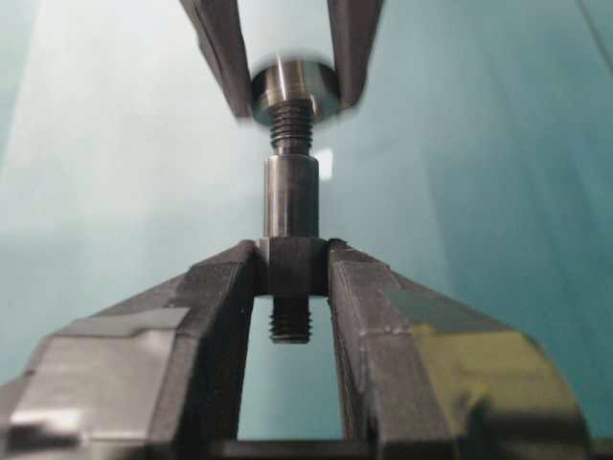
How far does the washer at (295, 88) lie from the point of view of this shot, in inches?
6.2
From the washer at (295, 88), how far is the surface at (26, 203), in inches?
8.9
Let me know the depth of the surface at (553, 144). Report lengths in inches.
11.6
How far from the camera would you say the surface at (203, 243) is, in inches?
11.8
